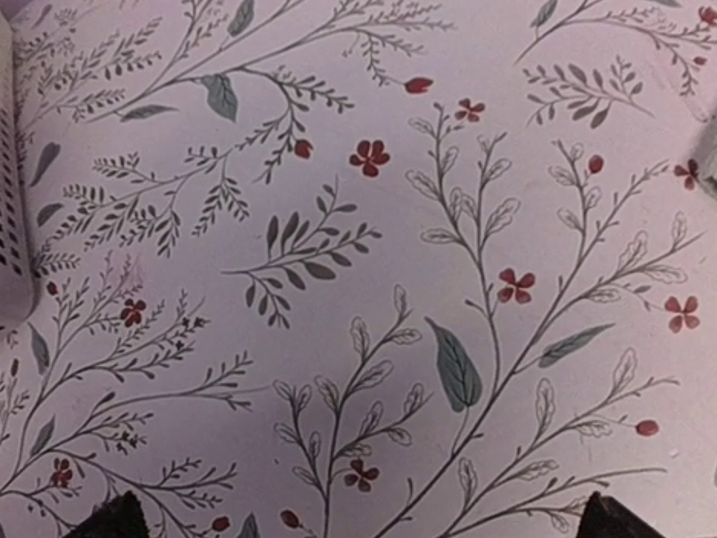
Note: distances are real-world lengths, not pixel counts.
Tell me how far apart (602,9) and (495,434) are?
188 millimetres

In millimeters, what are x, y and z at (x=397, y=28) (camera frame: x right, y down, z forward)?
(18, -113, 227)

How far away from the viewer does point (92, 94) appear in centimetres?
28.2

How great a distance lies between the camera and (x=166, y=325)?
21.8 centimetres

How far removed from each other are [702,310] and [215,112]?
230mm

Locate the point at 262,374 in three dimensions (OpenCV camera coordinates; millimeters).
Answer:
(-37, 41, 199)

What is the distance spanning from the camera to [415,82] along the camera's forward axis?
8.49 inches

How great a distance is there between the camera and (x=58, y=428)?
22.2 cm

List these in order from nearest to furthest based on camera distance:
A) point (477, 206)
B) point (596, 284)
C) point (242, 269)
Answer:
point (596, 284)
point (477, 206)
point (242, 269)

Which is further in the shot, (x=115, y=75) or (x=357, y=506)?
(x=115, y=75)

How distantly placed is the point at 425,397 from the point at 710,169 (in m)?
0.135

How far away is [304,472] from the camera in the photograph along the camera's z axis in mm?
183

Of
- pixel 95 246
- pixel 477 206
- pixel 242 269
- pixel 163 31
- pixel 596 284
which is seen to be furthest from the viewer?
pixel 163 31

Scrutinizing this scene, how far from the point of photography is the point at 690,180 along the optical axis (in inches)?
6.71

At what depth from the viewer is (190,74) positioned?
0.846 ft

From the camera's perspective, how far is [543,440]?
16.3cm

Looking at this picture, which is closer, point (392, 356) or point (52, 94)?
point (392, 356)

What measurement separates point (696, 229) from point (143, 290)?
233 mm

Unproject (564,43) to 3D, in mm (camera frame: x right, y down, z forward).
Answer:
(89, -98, 200)

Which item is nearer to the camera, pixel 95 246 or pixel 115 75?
pixel 95 246

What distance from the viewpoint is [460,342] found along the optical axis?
0.592 ft

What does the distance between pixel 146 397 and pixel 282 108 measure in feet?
0.473

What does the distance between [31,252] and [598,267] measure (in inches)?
11.29
